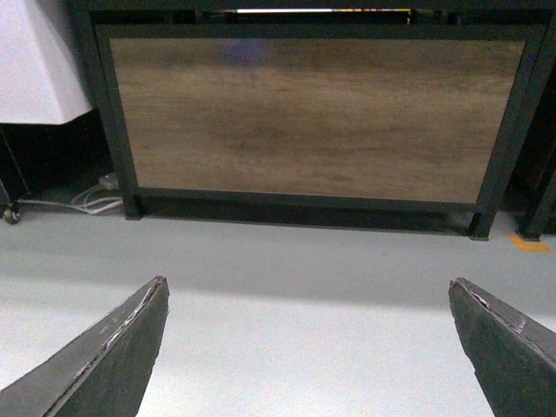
[request] Estimate depth: the spot at pixel 155,98. Reply in plain English.
[reply] Approximately 898 millimeters.
[request] Is it the case that the spot at pixel 180,172 is closer to the camera than the spot at pixel 359,67?
[reply] No.
[request] how about the spot at pixel 466,148, is it farther than 2000 millimeters from the camera
[reply] No.
[request] What's the z-distance of the spot at pixel 182,95 from the camera? Reply in plain English.
[reply] Looks like 886 millimeters.
[request] Camera distance of the spot at pixel 58,82? Reply in plain English.
[reply] Roughly 856 millimeters from the viewpoint.
[request] Tell me the distance between the spot at pixel 359,67 and the spot at pixel 155,98. Reply in plain English.
[reply] That's roughly 519 millimeters.
